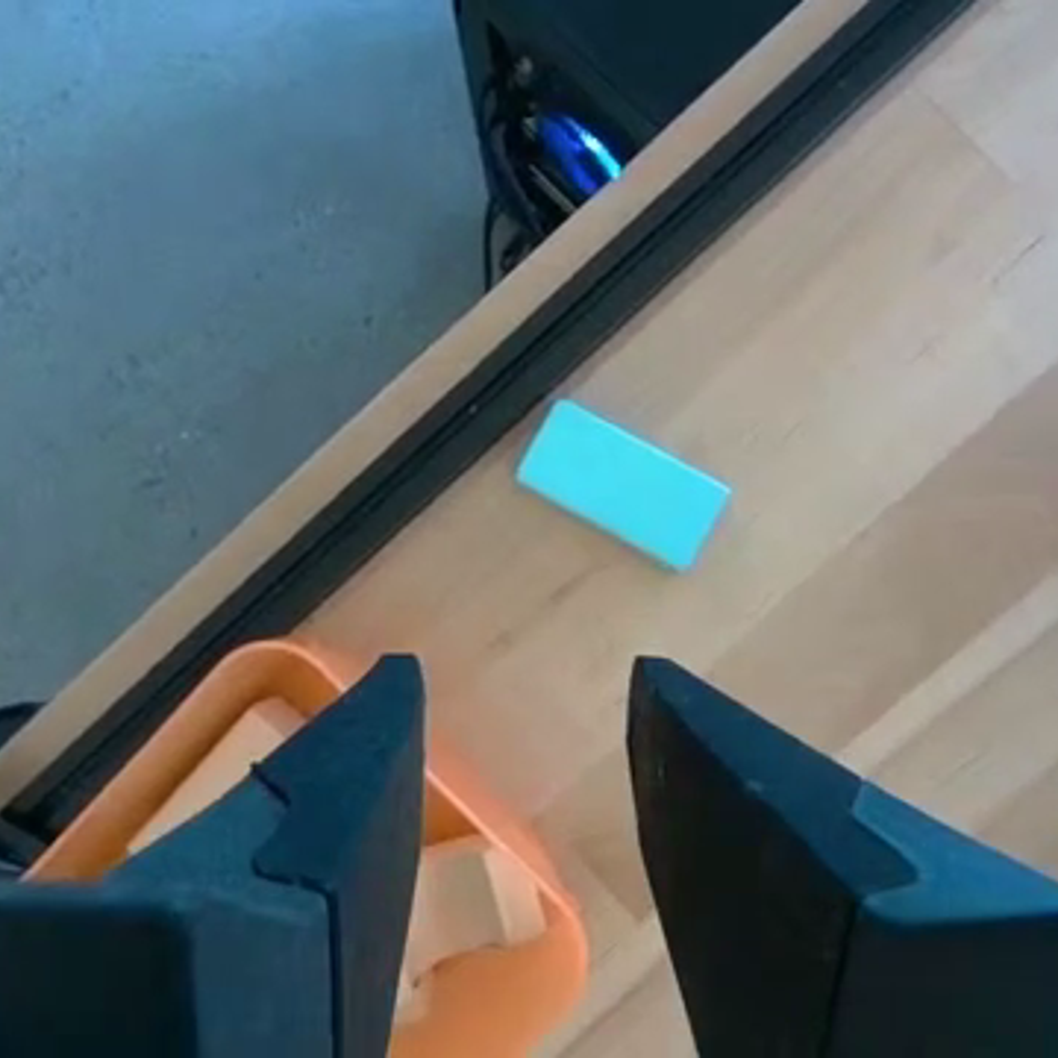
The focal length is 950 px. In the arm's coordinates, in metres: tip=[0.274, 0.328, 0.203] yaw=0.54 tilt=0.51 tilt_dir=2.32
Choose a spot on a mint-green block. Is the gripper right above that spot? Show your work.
Mint-green block: pixel (624, 483)
Where the gripper would land: (547, 688)
Offset right in the image ≈ 0.024 m
Offset up in the image ≈ 0.064 m
Image right, in the arm's axes = (cos(yaw), sin(yaw)) = (cos(0.54), sin(0.54)) = (0.858, 0.514)
Image up, in the arm's axes = (-sin(yaw), cos(yaw)) = (-0.514, 0.858)
Move = offset right * image right + offset up * image up = 0.024 * (0.858, 0.514) + 0.064 * (-0.514, 0.858) = (-0.012, 0.067) m
Goal = tip + move = (0.274, 0.328) + (-0.012, 0.067) = (0.262, 0.395) m
Distance to move = sqrt((-0.012)^2 + 0.067^2) = 0.068 m
Lined up (within 0.02 m)? 0.068 >= 0.02, so no
